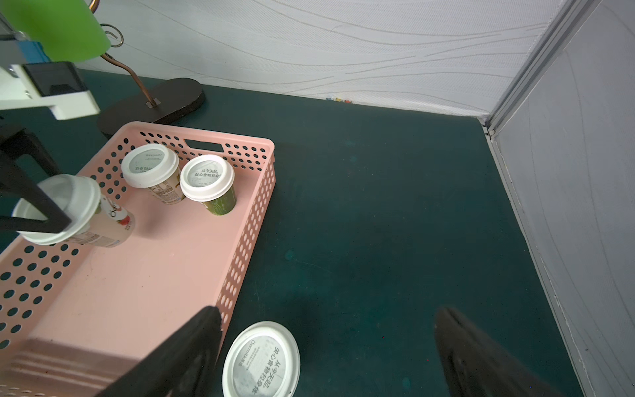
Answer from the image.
Q: If a vertical line swept across the image from left to right, which would it hit last: the lid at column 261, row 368 or the yogurt cup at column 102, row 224?
A: the lid
Q: From the camera's view, which of left or right makes the statement 'the yogurt cup lies to the ___ of the lid' true?
A: left
Q: If a horizontal line sweeps down the photo from its top edge, which would it touch first, the lid or the yogurt cup?
A: the yogurt cup
